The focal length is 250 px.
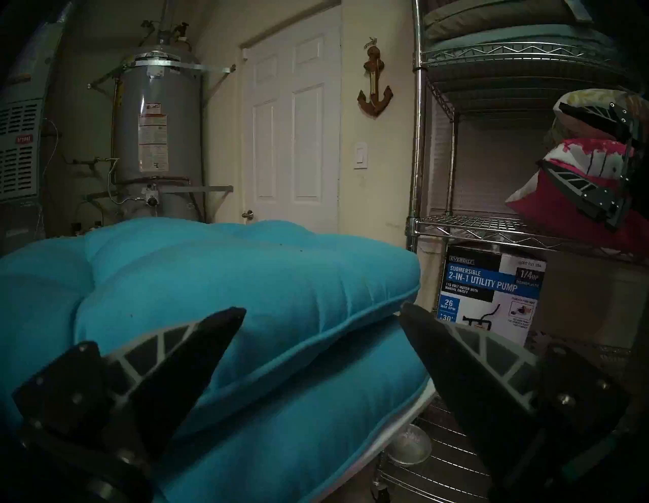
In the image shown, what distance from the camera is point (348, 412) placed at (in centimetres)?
19.0

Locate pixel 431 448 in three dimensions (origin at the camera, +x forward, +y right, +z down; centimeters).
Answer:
(72.0, 36.5, 66.8)

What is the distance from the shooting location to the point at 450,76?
1.733 feet

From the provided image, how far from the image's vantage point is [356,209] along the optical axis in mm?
1176

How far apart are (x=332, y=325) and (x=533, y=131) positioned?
1084mm

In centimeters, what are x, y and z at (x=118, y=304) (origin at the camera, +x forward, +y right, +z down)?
(10.6, -9.9, 2.6)

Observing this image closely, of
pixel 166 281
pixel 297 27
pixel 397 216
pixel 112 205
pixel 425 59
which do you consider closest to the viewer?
pixel 166 281

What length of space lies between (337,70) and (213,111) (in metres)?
1.077

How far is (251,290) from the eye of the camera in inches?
5.77

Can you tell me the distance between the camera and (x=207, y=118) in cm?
177.6

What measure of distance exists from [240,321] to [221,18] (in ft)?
7.953

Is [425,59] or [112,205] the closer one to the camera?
[425,59]

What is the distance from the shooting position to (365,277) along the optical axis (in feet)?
0.756

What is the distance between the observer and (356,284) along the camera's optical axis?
21.5cm

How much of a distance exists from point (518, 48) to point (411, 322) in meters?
0.614

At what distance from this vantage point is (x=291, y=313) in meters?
0.155

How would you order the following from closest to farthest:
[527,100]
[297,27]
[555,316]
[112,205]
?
1. [527,100]
2. [555,316]
3. [297,27]
4. [112,205]

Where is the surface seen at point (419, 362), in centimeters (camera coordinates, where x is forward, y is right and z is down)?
(27.3, 11.2, 13.0)

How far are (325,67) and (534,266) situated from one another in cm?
126.5

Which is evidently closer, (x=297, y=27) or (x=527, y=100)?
(x=527, y=100)

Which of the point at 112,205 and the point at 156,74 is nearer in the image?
the point at 156,74

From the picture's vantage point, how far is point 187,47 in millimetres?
1630

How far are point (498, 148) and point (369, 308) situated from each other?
0.998m
